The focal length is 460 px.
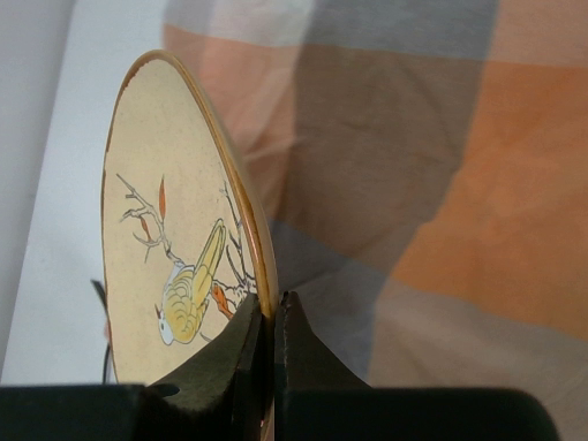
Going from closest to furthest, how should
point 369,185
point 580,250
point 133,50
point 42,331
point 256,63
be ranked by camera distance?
point 580,250 < point 369,185 < point 256,63 < point 133,50 < point 42,331

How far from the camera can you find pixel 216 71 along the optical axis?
30.9cm

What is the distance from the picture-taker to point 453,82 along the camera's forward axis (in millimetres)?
186

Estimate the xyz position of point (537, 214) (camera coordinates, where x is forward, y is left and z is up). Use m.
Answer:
(0.162, -0.087, 0.002)

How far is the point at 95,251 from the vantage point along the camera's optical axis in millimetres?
459

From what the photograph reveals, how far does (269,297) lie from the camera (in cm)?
12.7

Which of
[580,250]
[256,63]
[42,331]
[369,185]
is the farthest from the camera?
[42,331]

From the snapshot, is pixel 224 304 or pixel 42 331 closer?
pixel 224 304

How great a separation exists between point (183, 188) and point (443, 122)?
11.7 cm

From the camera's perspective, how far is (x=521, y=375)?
0.163m

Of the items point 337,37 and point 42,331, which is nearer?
point 337,37

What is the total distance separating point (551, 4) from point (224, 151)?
4.90 inches

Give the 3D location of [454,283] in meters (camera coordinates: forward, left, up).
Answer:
(0.183, -0.065, -0.026)

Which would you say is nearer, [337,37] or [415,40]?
[415,40]

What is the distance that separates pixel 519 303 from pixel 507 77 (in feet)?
0.275

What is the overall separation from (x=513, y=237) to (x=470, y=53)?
7.4 centimetres

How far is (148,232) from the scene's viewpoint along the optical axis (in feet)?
0.801

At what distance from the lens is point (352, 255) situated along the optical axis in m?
0.223

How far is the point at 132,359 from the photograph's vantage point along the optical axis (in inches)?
10.38

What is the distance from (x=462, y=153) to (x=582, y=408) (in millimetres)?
101

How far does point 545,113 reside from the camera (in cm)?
16.2

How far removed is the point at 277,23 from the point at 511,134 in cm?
15.2

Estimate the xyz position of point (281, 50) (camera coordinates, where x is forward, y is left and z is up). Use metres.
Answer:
(0.260, 0.007, 0.095)
